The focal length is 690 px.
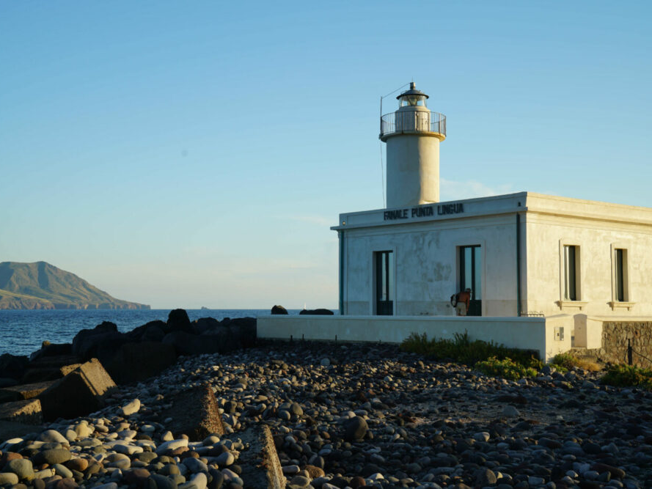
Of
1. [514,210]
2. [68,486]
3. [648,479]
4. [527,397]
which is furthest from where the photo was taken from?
[514,210]

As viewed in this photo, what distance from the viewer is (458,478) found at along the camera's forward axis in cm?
744

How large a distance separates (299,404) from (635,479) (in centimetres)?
534

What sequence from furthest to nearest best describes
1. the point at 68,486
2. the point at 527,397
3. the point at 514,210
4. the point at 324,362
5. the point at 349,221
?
1. the point at 349,221
2. the point at 514,210
3. the point at 324,362
4. the point at 527,397
5. the point at 68,486

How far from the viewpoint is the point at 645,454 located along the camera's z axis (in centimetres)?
825

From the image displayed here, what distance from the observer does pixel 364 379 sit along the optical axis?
528 inches

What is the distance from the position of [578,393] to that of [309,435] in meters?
5.57

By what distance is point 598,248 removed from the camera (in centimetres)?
2053

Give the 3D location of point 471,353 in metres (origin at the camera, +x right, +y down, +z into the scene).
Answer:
(3.23, 2.42, 15.23)

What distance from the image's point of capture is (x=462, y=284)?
20.4 m

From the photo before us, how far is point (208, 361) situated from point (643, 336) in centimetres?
1132

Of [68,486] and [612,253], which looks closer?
[68,486]

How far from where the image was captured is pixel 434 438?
29.4 ft

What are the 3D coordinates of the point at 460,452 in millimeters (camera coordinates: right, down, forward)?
(1649, 2558, 8410)

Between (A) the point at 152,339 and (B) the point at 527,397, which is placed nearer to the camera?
(B) the point at 527,397

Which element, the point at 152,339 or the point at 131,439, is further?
the point at 152,339

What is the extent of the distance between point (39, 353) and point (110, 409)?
1353 cm

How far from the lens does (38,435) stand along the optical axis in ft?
23.6

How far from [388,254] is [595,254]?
6435mm

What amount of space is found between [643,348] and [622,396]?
6761mm

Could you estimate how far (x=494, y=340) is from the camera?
50.7ft

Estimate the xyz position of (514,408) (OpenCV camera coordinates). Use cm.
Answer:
(292, 254, 1058)

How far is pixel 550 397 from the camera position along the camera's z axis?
457 inches
